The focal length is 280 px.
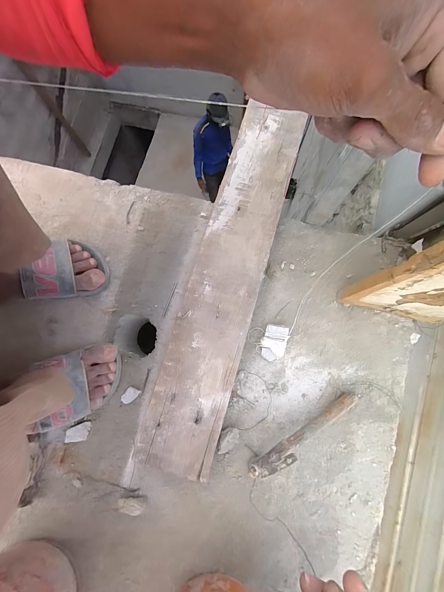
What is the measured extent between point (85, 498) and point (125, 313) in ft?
1.012

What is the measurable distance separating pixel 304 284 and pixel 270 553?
0.440 meters

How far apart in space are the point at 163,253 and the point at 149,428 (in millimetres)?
302

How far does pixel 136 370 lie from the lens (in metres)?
0.497

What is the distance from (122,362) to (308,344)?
1.102 feet

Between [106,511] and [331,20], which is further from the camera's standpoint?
[106,511]

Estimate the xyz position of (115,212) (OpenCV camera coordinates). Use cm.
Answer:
(-21.1, -16.5, 54.7)

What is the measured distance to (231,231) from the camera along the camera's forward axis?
475mm

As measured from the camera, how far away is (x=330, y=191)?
1.438 feet

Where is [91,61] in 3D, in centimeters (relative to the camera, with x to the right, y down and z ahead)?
(-9.4, -16.9, 20.1)

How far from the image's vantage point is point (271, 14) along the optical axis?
0.137m

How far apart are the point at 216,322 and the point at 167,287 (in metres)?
0.131

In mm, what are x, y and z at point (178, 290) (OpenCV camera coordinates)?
(-80, -10, 517)

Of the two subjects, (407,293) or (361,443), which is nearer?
(407,293)

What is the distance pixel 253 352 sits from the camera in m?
0.497

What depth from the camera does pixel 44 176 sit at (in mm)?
555

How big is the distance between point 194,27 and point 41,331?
0.517 metres

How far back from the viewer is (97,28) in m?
0.179

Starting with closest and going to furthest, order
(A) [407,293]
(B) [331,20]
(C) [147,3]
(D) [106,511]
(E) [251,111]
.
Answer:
(B) [331,20] → (C) [147,3] → (A) [407,293] → (D) [106,511] → (E) [251,111]

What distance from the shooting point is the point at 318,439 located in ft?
1.532

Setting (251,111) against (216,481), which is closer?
(216,481)

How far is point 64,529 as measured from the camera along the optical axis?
1.483 ft

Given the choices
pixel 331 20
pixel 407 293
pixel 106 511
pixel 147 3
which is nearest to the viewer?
pixel 331 20
